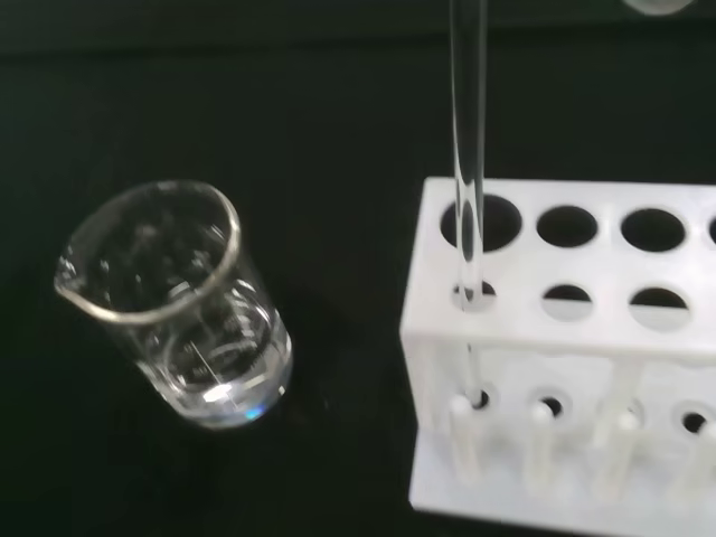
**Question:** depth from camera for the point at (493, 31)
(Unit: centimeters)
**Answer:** roughly 45.8 cm

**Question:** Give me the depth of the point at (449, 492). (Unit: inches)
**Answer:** roughly 11.0 in

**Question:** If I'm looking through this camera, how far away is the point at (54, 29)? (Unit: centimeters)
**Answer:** roughly 53.9 cm

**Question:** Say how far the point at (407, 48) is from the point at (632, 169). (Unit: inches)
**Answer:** roughly 6.8 in

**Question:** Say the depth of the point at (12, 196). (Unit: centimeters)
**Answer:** roughly 43.3 cm

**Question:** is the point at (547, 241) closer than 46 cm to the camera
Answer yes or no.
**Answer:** yes

